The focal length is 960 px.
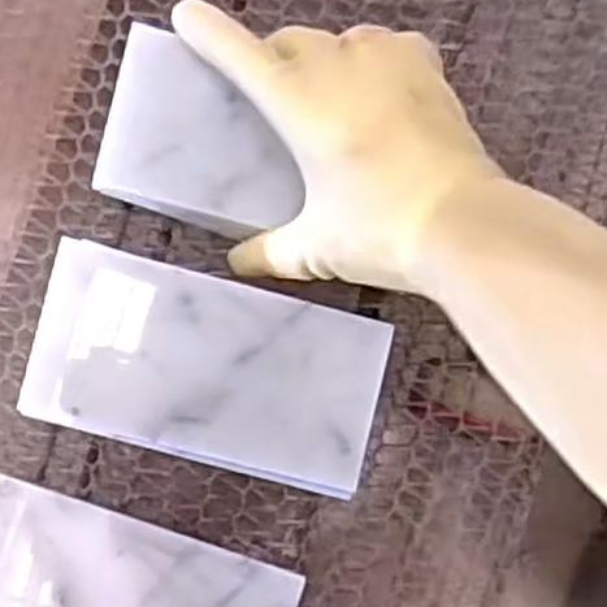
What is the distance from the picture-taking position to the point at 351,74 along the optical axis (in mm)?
412

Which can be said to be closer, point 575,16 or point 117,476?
point 117,476

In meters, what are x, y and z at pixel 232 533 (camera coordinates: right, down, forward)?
(-0.035, 0.114, 0.466)

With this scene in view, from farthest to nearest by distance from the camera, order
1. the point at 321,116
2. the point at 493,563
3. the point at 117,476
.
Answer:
the point at 493,563 > the point at 117,476 > the point at 321,116

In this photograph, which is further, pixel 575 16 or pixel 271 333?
pixel 575 16

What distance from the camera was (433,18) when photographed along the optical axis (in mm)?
519

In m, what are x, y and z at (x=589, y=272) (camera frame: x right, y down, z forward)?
(0.110, -0.011, 0.388)

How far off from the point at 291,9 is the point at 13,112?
152 mm

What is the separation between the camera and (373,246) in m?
0.405

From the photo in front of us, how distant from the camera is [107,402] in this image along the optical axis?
0.410m

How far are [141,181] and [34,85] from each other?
96 millimetres

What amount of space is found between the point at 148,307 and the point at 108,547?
116 millimetres

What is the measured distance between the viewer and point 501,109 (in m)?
0.531

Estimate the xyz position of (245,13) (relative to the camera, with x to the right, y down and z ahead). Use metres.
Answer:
(-0.031, -0.148, 0.500)

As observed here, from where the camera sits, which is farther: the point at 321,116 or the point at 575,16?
the point at 575,16

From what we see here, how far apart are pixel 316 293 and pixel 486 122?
0.427ft

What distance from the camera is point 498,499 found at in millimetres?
515

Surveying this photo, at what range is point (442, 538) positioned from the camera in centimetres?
50.7

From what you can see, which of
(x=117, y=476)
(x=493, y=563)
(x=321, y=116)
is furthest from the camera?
(x=493, y=563)

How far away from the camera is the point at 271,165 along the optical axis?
443mm

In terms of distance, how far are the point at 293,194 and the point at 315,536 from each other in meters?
0.171

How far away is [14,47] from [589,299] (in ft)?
0.987

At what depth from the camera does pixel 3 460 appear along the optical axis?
1.452ft
